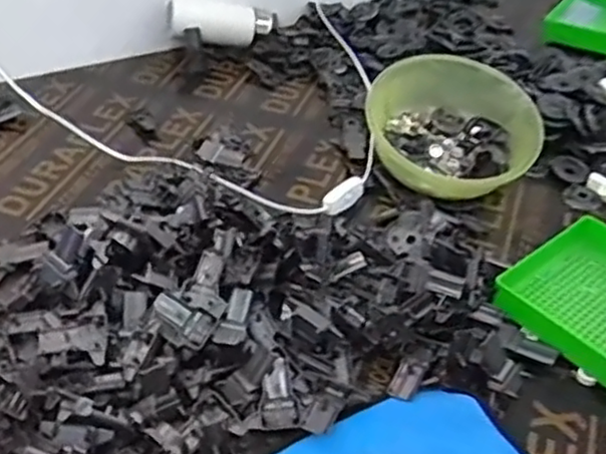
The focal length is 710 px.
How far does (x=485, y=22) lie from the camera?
107.6cm

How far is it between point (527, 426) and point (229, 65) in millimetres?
647

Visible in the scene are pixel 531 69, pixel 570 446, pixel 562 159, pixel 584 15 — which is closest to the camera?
pixel 570 446

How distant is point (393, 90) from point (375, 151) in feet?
0.300

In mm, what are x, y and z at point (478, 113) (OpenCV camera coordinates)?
(204, -132, 840)

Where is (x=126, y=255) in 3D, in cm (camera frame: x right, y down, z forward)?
(-15.8, 2.5, 63.2)

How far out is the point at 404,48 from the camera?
3.331ft

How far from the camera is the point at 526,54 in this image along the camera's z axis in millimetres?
940

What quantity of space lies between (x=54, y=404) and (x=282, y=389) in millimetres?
179

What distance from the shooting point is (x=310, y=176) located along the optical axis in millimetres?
828

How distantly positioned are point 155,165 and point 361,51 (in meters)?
0.346

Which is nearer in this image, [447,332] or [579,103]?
[447,332]

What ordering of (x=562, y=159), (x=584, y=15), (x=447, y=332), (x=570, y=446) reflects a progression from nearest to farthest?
(x=570, y=446)
(x=447, y=332)
(x=562, y=159)
(x=584, y=15)

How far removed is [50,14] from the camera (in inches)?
46.61

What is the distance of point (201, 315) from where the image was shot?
0.620m

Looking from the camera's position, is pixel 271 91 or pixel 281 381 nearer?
pixel 281 381

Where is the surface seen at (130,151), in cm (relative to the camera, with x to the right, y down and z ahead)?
(-20.6, -9.0, 84.6)

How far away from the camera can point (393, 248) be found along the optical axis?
0.704 metres

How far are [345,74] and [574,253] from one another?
41.3 cm

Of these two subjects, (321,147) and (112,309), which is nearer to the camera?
(112,309)

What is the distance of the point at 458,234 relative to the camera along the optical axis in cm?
74.0

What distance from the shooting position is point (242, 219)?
2.332 ft

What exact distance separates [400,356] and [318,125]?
14.55 inches
